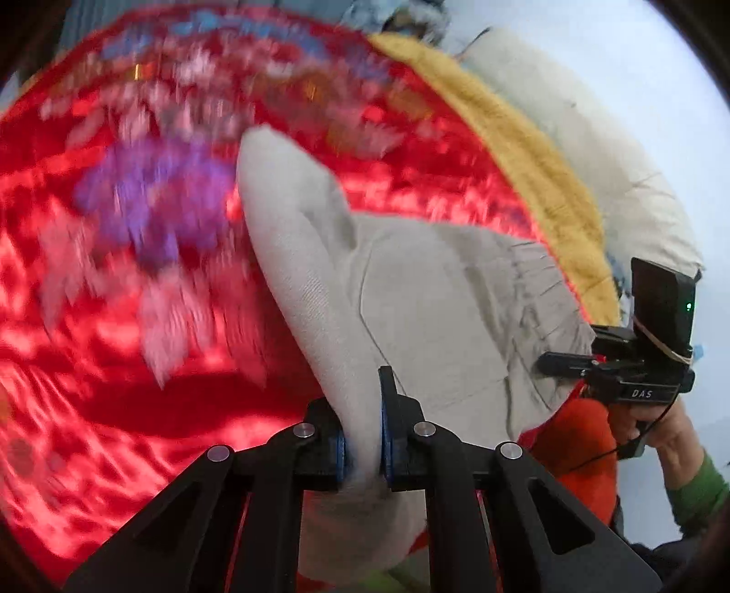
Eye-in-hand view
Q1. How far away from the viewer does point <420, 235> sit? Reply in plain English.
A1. Somewhere near 23.9 centimetres.

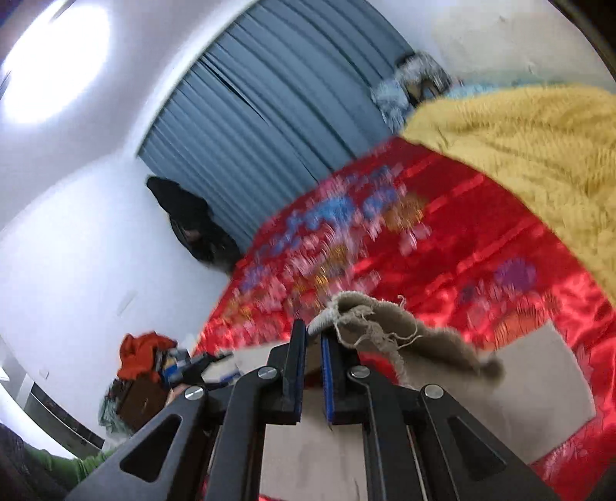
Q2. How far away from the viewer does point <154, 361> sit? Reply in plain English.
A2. Somewhere near 143.7 centimetres.

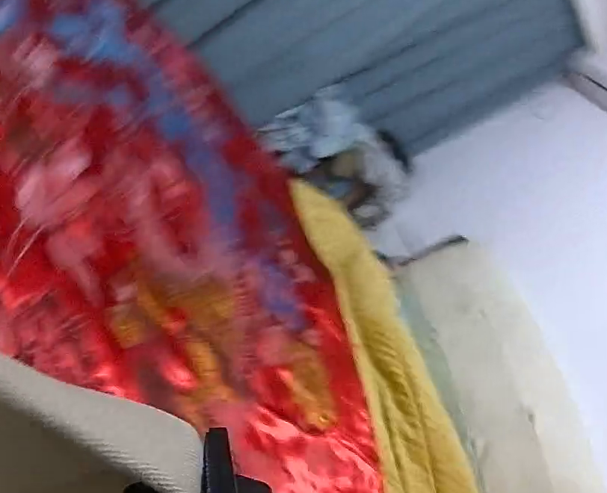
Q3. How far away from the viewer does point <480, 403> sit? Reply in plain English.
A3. Somewhere near 127.6 centimetres.

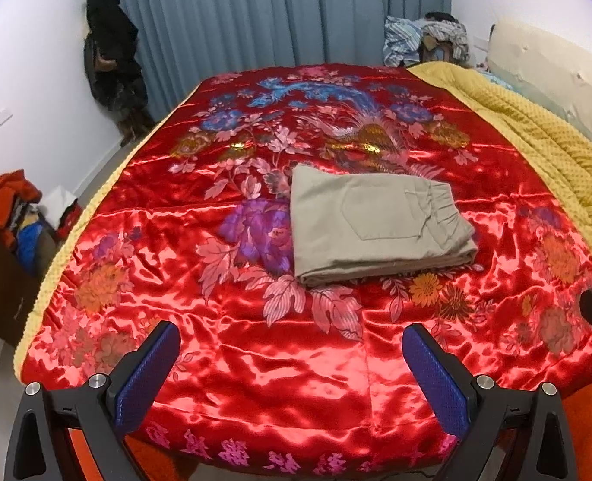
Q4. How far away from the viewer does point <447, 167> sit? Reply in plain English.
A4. Somewhere near 55.6 centimetres.

